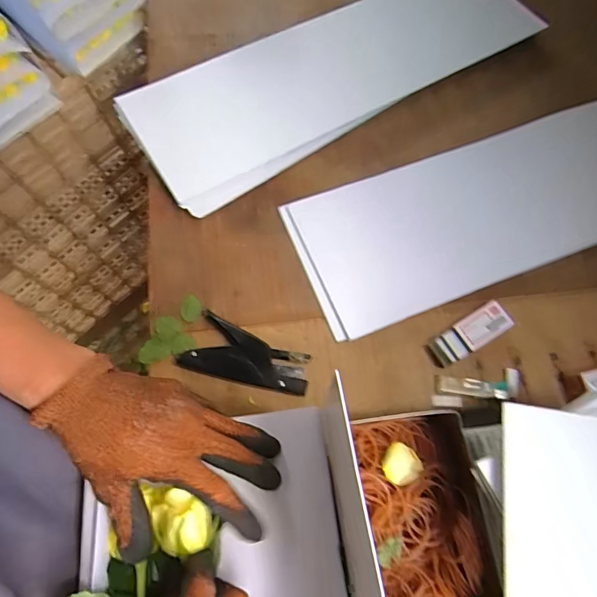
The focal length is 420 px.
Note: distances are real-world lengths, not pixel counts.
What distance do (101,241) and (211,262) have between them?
0.684 metres

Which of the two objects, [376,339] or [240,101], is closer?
[376,339]

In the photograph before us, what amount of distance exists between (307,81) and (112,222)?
617mm

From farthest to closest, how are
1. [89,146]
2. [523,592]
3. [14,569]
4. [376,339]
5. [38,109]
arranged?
[89,146], [38,109], [376,339], [523,592], [14,569]

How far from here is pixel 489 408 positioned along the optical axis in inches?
19.51

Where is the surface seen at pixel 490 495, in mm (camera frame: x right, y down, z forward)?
(163, 168, 355)

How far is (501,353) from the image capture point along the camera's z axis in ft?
1.722

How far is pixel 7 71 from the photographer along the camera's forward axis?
2.128 ft

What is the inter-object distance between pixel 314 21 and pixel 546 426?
0.675 metres

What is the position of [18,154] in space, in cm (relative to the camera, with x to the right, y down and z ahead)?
(-51.8, -26.7, 77.4)

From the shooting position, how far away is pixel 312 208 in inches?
23.40

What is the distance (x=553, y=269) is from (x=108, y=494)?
1.893ft

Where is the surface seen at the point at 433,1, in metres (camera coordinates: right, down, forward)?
(0.232, -0.511, 0.719)

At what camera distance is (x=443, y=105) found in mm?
656

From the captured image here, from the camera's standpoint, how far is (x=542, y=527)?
13.58 inches

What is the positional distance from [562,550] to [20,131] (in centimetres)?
91.9

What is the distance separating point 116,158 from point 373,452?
84.5 centimetres

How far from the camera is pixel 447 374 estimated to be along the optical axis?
0.511 metres

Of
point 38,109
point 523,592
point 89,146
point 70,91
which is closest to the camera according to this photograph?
point 523,592

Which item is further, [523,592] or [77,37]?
[77,37]

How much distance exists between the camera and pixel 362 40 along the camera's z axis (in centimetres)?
73.3

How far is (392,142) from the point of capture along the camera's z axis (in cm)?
63.5

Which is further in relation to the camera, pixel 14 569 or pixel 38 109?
pixel 38 109
